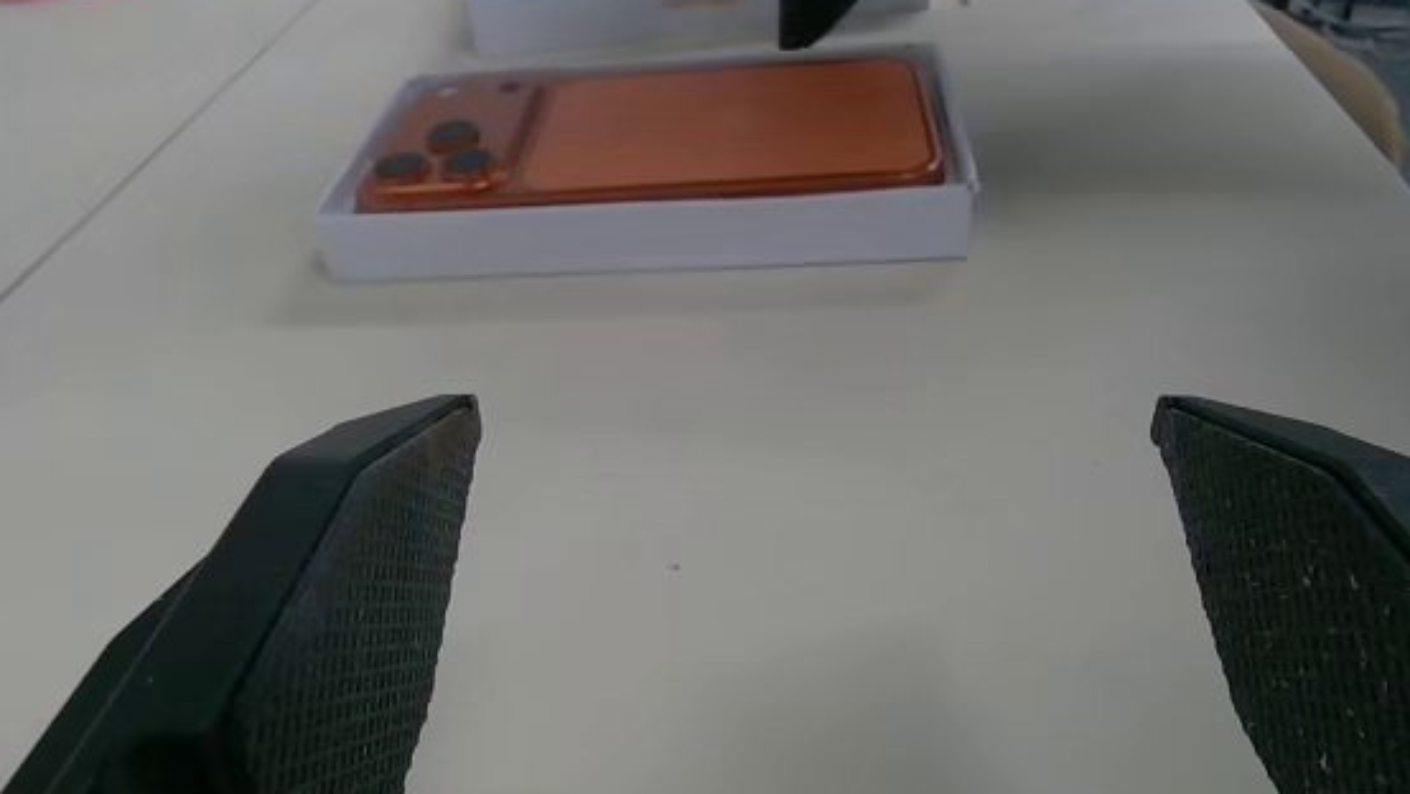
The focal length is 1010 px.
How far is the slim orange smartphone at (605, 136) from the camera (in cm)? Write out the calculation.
Physical size ~ 15.5 cm
Edges: (380, 147), (936, 120)
Size in the image = sqrt((936 - 380)**2 + (147 - 120)**2) = 557 px
Distance = focal length * physical size / size in the image = 1010 * 15.5 / 557 = 28.1 cm
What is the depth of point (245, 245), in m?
0.291
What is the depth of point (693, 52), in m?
0.371
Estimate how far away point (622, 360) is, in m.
0.234
